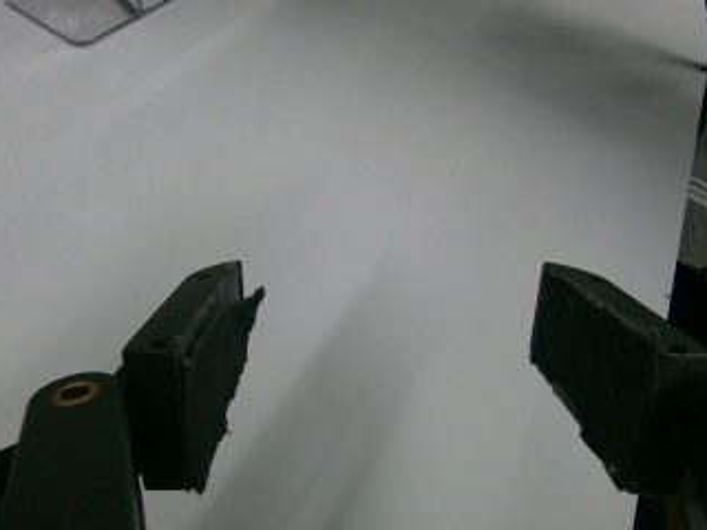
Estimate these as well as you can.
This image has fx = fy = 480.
Find the distance between the point at column 533, row 308 and the camera. Give it in cm. Digits only. 21.4
Find the distance between the point at column 310, row 135 and the camera. Give it in cm. Digits only. 24.4
Find the distance between the point at column 372, row 188 and the camera. Give it in cm. Digits only. 23.3
